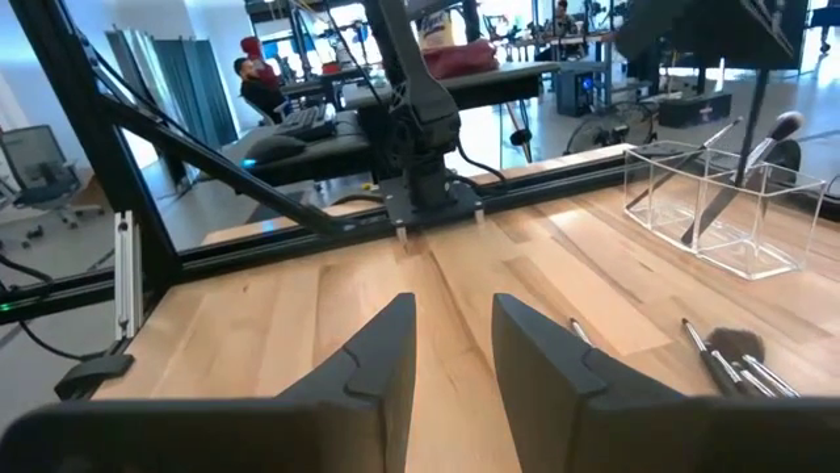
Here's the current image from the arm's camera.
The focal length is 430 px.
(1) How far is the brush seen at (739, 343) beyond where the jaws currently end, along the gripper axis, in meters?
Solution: About 0.155 meters
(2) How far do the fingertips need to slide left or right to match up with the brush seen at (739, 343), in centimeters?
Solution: Right by 21.5 centimeters
